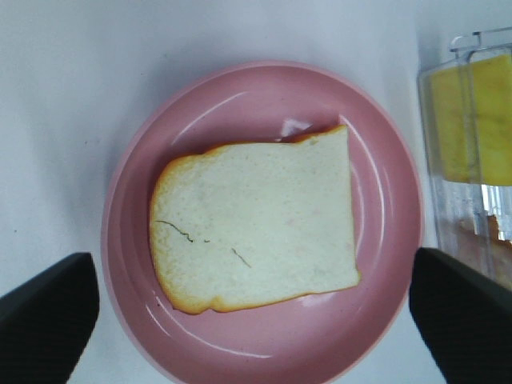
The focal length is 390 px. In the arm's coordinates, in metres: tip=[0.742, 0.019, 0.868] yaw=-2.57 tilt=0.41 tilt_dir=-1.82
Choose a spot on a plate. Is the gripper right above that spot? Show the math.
Plate: pixel (306, 339)
Spot straight below the gripper: (191, 212)
Error right in the picture ≈ 0.082 m
Error up in the picture ≈ -0.094 m
Picture right, in the arm's axes = (cos(yaw), sin(yaw)) = (cos(-2.57), sin(-2.57)) = (-0.841, -0.541)
Picture up, in the arm's axes = (-sin(yaw), cos(yaw)) = (0.541, -0.841)
Move = error right · picture right + error up · picture up = 0.082 · (-0.841, -0.541) + (-0.094) · (0.541, -0.841) = (-0.120, 0.035) m
New position = tip + move = (0.742, 0.019) + (-0.120, 0.035) = (0.622, 0.054) m
Distance to move = √((-0.120)² + 0.035²) = 0.125 m
Lined up (within 0.02 m)? 0.125 ≥ 0.02, so no
